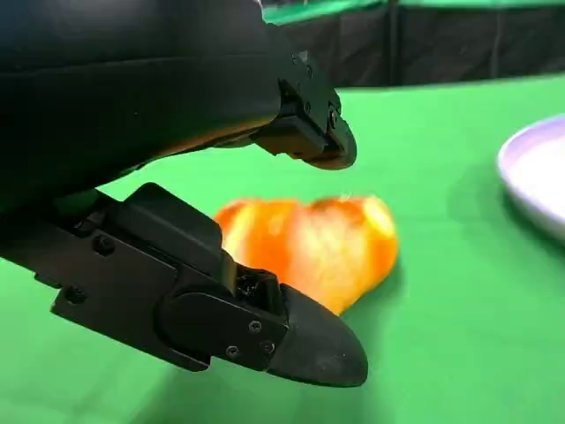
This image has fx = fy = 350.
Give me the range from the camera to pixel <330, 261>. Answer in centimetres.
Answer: 14.4 centimetres
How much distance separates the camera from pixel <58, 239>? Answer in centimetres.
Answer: 7.0 centimetres
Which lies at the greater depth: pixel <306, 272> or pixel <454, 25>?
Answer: pixel <454, 25>
